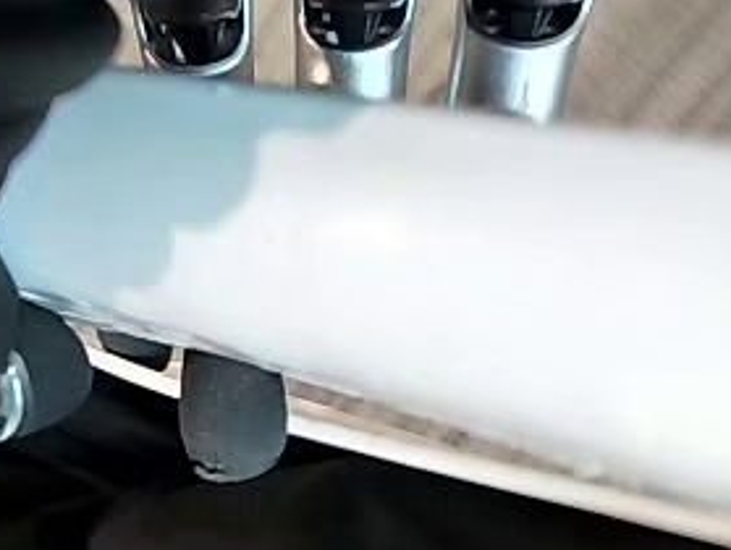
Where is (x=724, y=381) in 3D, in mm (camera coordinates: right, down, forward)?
(30, 9, 73)

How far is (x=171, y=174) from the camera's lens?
0.09 meters

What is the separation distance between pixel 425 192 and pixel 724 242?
0.03 m

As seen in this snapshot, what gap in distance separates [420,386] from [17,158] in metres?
0.04

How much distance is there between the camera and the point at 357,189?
80mm

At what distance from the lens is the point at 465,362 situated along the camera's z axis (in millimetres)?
80

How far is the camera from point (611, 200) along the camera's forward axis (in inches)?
2.94

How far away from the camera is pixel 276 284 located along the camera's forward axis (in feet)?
0.28

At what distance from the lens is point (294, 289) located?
8.6cm

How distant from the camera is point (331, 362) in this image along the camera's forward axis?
8.9cm

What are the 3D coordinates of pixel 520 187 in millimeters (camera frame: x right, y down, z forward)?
(13, -7, 77)

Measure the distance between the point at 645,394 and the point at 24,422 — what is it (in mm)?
71

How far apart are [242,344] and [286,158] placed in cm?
2.3

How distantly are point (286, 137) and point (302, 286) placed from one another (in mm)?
15

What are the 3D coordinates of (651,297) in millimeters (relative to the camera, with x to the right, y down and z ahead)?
(24, 2, 74)

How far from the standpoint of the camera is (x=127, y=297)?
95 millimetres

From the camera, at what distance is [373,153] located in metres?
0.08

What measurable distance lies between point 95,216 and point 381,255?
3.2 cm
